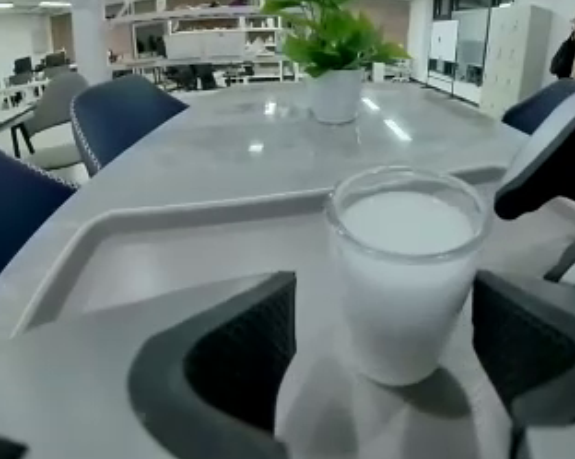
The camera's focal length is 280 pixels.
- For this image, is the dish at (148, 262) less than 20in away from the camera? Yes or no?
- yes
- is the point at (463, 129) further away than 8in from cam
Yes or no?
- yes
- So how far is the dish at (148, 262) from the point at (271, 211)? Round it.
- My estimate is 4in.
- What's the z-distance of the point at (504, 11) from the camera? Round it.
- Approximately 87in.
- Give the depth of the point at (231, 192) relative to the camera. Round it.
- The camera is 12in from the point at (231, 192).
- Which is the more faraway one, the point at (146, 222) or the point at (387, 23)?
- The point at (387, 23) is farther.
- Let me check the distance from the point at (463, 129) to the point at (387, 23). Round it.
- It's about 235in.
